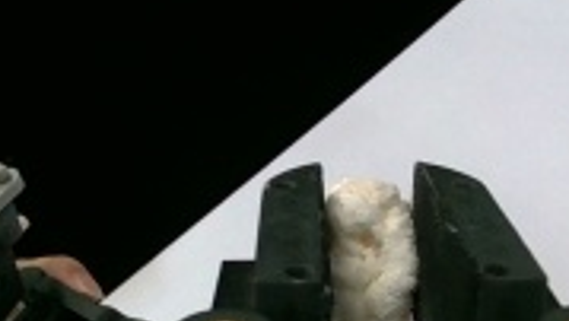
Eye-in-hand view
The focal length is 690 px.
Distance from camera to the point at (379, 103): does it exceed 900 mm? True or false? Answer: false
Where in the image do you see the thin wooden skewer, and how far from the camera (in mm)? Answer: The camera can't see the thin wooden skewer from here.
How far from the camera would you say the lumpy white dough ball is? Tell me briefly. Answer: The camera is 97 mm from the lumpy white dough ball.
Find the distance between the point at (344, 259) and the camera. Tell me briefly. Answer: It's 100 mm away.
